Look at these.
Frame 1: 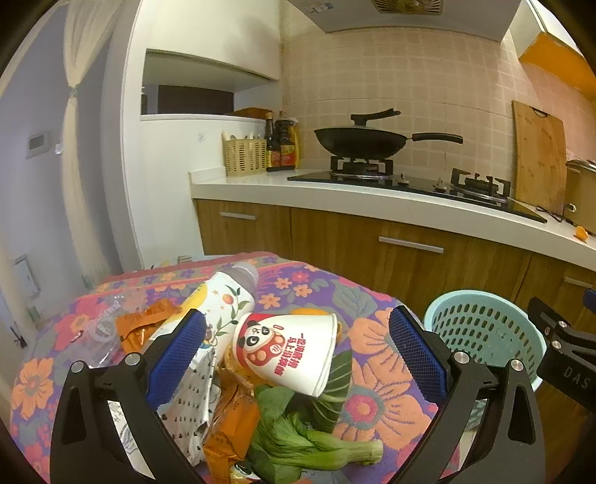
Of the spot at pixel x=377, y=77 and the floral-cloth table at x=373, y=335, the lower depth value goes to the floral-cloth table at x=373, y=335.
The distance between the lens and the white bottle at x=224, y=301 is 207 mm.
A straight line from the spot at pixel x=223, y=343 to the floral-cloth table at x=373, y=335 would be 159 mm long.
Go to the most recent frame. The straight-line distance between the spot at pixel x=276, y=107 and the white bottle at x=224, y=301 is 1172 mm.
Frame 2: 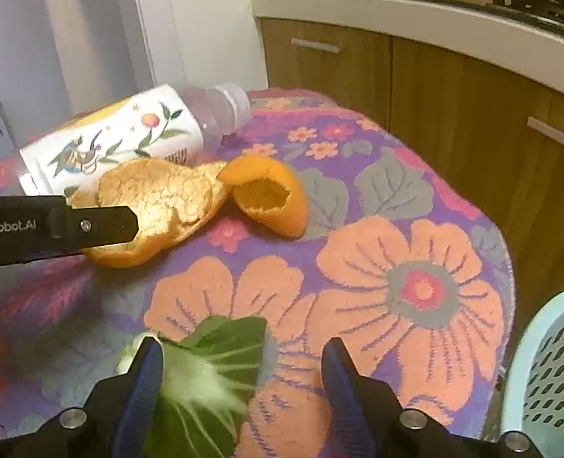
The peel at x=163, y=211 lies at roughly 199 mm from the camera.
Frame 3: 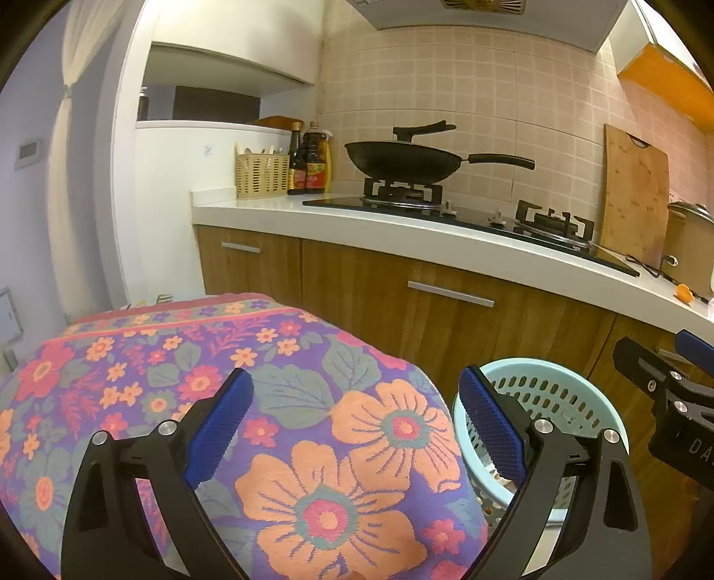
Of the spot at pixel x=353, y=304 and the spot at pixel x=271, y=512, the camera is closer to the spot at pixel x=271, y=512.
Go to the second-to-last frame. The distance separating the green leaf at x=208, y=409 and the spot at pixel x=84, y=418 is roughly 65 mm.
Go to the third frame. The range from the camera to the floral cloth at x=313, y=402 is 220 mm.
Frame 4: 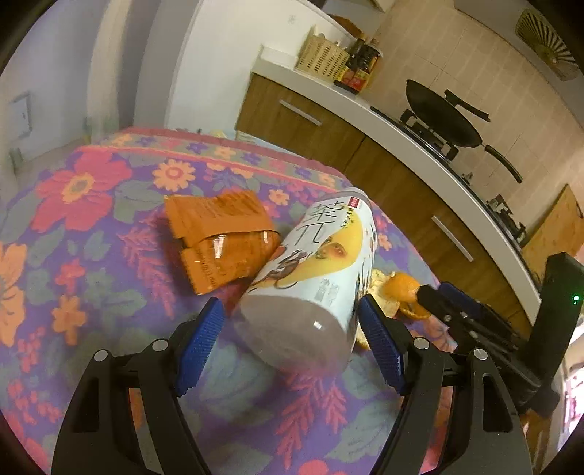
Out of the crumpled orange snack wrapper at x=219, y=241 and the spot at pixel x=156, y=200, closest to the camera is the crumpled orange snack wrapper at x=219, y=241.
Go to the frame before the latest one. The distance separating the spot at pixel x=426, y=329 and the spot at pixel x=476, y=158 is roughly 446 mm.
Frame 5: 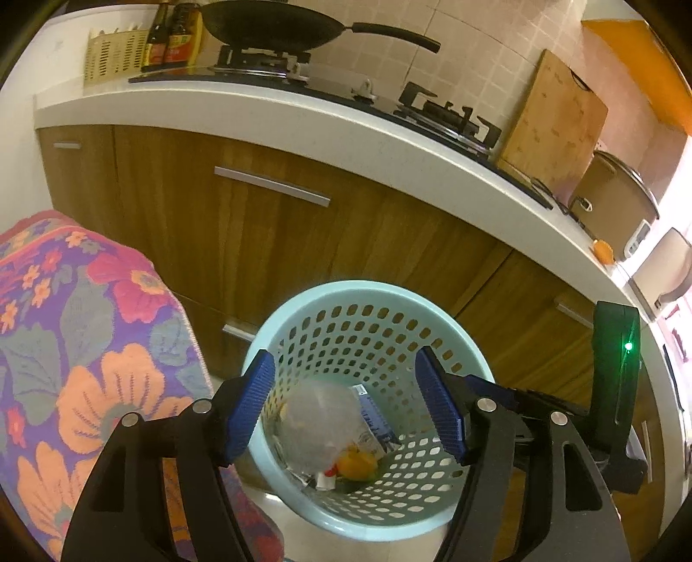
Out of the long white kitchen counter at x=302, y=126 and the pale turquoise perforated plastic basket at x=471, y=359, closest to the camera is the long white kitchen counter.
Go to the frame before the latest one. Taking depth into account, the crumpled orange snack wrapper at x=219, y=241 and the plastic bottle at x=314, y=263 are 63 mm apart.
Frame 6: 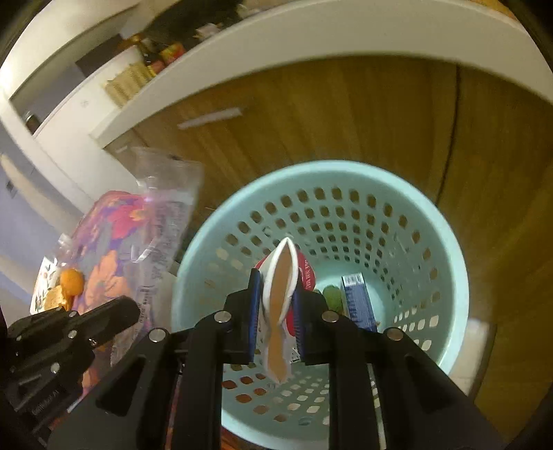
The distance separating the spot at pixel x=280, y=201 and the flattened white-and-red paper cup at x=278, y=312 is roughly 172 mm.
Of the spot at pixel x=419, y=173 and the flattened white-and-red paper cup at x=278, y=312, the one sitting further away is the spot at pixel x=419, y=173.
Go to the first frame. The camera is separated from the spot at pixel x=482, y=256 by 363 mm.
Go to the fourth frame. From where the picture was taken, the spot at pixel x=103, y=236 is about 138 mm away.
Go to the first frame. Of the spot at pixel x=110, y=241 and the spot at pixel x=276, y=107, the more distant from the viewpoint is the spot at pixel x=276, y=107.
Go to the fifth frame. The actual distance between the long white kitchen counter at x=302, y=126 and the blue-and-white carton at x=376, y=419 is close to 408 mm.
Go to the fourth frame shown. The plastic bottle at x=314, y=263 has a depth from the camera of 115 mm.
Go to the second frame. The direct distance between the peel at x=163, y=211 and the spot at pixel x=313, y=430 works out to 139 mm.
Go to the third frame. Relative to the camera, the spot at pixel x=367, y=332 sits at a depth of 533 mm.
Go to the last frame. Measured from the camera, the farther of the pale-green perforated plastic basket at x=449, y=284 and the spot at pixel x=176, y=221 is the spot at pixel x=176, y=221.
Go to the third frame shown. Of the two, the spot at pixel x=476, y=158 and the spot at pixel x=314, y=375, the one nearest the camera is the spot at pixel x=314, y=375.
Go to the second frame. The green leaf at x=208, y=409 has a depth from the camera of 125 mm.
